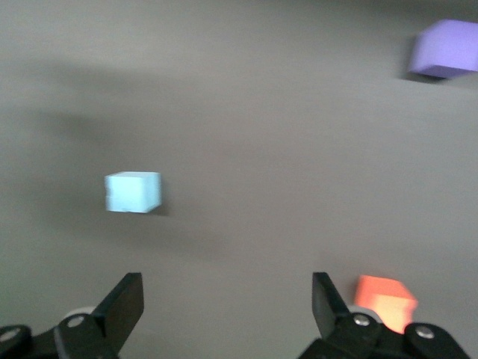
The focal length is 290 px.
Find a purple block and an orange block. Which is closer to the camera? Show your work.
Purple block: pixel (445, 51), depth ≈ 40.1 cm
Orange block: pixel (385, 295), depth ≈ 46.3 cm
Compare the depths: 40.1 < 46.3
Answer: purple block
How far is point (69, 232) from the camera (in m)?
0.56
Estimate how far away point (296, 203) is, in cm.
50.8
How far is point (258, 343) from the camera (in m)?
0.56
